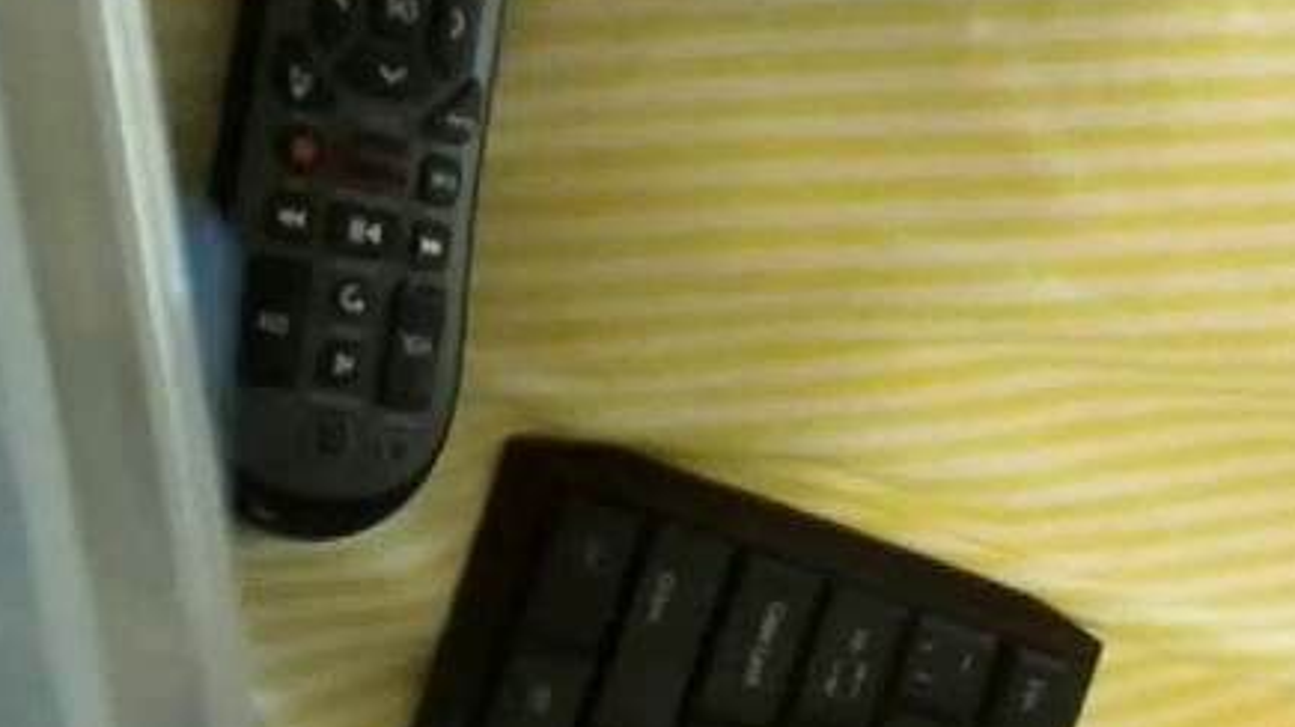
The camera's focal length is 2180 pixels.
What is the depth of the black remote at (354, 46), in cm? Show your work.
Actual size ≈ 4.2 cm
Edges: (240, 31), (491, 64)
Size in the image = √((491 - 240)² + (64 - 31)²) = 253 px
Depth = focal length · actual size / size in the image = 2180 · 4.2 / 253 = 36.2 cm
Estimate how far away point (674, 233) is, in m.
0.399
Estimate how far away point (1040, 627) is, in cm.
43.0
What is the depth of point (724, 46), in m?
0.392
